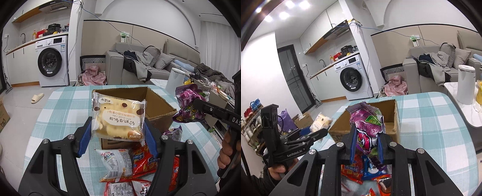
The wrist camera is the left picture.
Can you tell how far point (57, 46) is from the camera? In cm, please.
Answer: ~104.8 cm
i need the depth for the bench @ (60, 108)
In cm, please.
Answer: ~32.7 cm
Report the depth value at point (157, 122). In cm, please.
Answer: ~19.2 cm
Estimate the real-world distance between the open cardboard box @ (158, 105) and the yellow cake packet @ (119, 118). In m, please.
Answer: ~0.204 m
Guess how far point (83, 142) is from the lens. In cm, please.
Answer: ~7.4 cm
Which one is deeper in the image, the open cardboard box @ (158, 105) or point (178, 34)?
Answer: point (178, 34)
